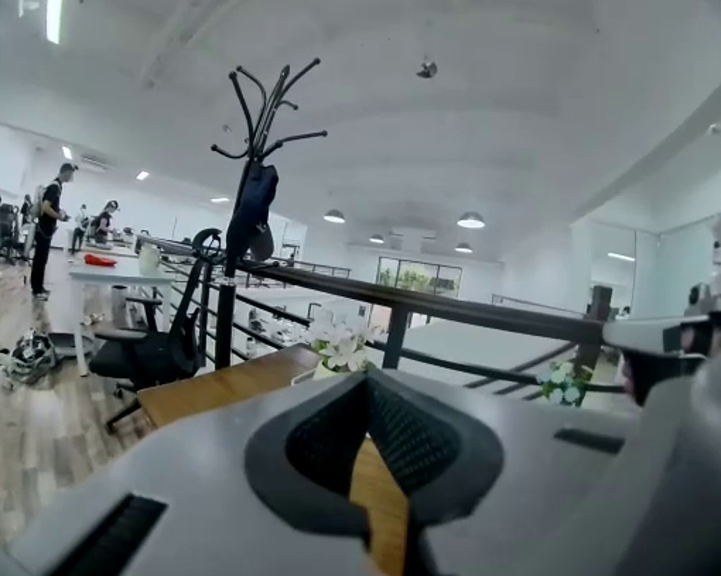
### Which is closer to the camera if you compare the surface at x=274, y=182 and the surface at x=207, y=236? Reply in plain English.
Checking the surface at x=274, y=182 against the surface at x=207, y=236, the one with less depth is the surface at x=274, y=182.

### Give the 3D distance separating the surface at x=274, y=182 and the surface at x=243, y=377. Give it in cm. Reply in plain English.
A straight line from the surface at x=274, y=182 to the surface at x=243, y=377 would be 53.5cm long.

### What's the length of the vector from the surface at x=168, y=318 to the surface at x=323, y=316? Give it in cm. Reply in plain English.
Measured point to point, the surface at x=168, y=318 and the surface at x=323, y=316 are 176.8cm apart.

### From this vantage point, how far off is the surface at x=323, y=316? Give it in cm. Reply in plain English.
The camera sees the surface at x=323, y=316 at a depth of 49.7cm.

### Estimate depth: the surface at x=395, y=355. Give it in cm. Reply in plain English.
The camera sees the surface at x=395, y=355 at a depth of 79.7cm.

